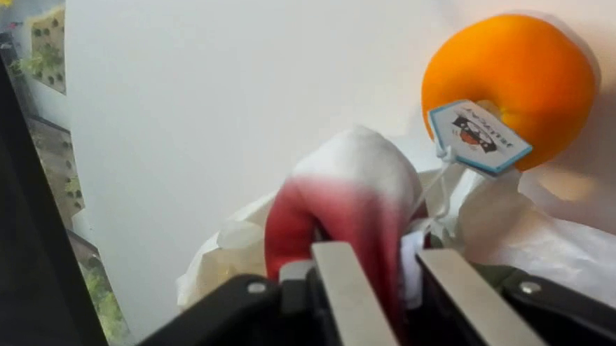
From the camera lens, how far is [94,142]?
0.565m

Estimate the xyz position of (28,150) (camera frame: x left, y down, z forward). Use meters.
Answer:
(0.608, -0.048, 1.074)

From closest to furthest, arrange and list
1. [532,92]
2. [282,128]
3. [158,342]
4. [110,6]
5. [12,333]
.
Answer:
[158,342] → [532,92] → [282,128] → [110,6] → [12,333]

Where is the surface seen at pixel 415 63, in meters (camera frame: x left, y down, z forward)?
(-0.063, -0.065, 0.311)

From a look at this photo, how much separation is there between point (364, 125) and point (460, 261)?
0.222 meters

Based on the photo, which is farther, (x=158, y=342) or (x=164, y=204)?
(x=164, y=204)

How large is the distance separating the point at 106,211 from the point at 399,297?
54.1 cm

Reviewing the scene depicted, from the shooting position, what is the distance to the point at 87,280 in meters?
1.176

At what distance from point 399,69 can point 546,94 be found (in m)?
0.097

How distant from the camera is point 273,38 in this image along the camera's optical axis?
14.35 inches

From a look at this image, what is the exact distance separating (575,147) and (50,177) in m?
1.115

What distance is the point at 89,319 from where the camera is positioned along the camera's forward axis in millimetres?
1183

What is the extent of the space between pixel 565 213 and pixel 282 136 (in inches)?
7.70

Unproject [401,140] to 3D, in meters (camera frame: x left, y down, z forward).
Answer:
(-0.059, -0.021, 0.335)

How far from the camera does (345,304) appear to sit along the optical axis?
104 mm

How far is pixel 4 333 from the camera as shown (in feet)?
3.483

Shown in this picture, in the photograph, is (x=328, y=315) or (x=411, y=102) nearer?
(x=328, y=315)

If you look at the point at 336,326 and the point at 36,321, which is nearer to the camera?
the point at 336,326

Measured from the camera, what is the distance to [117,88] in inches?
19.72

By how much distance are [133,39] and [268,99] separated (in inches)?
6.25

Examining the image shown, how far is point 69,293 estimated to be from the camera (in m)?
1.148

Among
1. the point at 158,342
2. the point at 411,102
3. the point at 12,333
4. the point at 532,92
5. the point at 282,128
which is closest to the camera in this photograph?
the point at 158,342

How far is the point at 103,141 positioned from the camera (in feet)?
1.819
